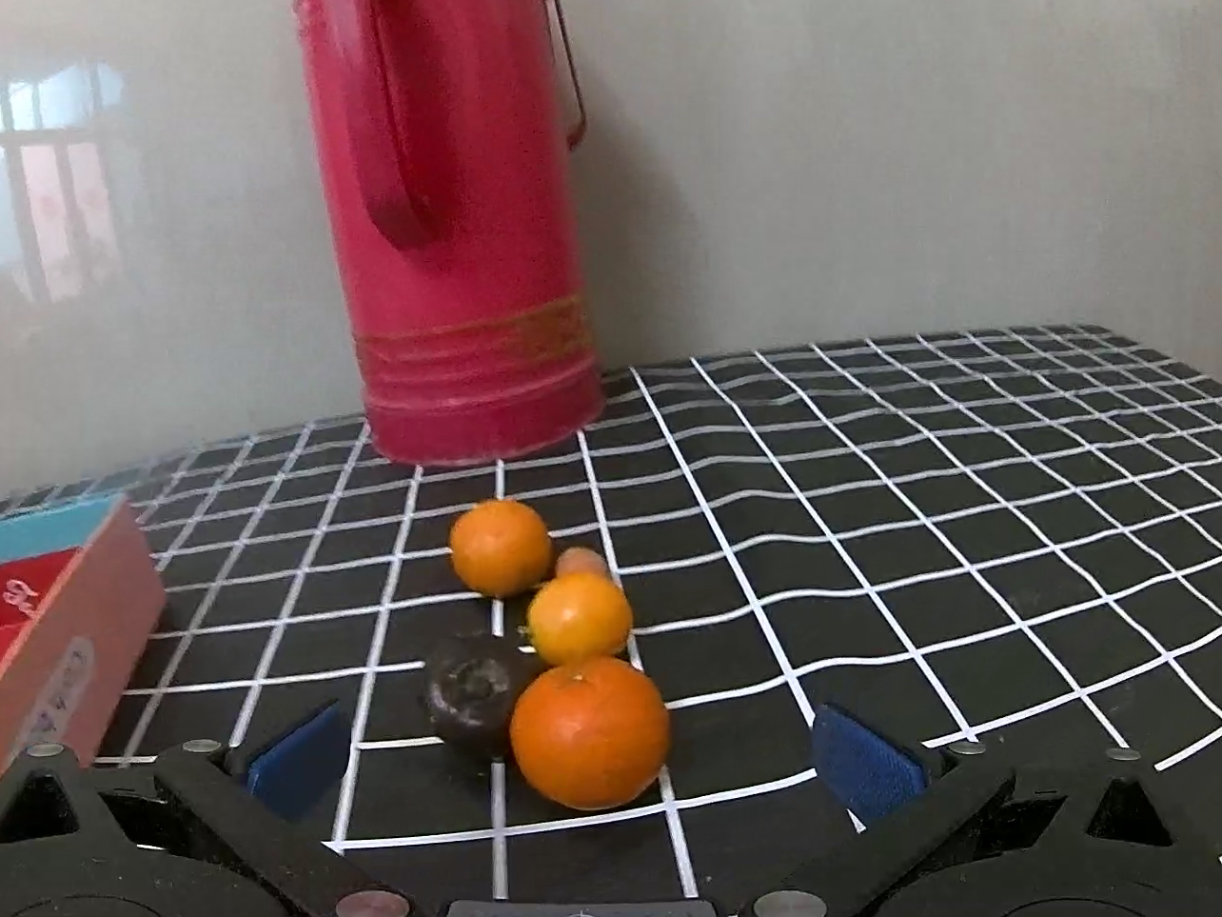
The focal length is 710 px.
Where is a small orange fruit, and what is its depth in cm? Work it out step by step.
Pixel: (590, 736)
Edges: (514, 754), (668, 717)
Span in the image = √((668 - 514)² + (754 - 717)²) = 158 px
True span ≈ 4.0 cm
Distance from the camera = focal length · true span / span in the image = 710 · 4.0 / 158 = 18.0 cm
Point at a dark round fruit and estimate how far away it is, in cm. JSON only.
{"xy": [474, 675], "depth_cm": 19.7}
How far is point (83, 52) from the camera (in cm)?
35.2
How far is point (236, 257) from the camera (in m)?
0.450
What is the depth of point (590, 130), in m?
0.439
